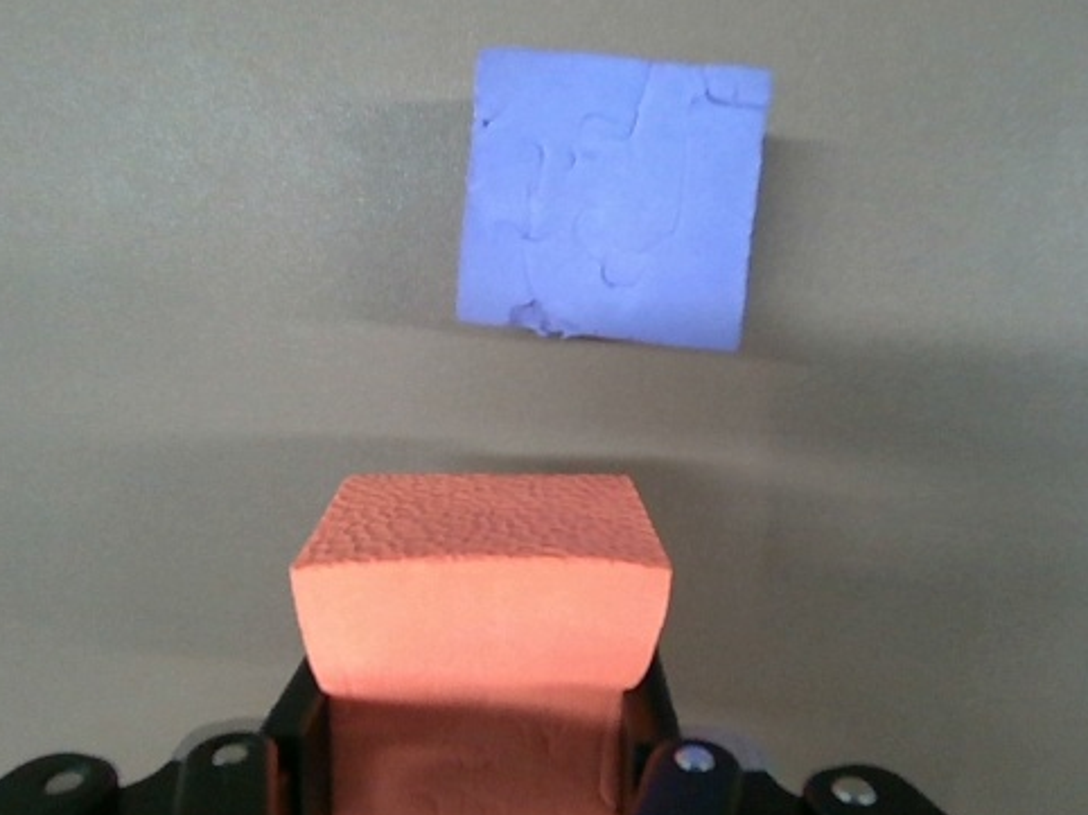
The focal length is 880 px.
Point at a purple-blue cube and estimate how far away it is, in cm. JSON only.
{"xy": [615, 165], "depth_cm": 18.3}
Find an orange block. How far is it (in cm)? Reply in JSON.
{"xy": [479, 612], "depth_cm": 14.0}
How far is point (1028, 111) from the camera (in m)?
0.233
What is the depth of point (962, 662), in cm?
25.4
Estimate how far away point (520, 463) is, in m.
0.254
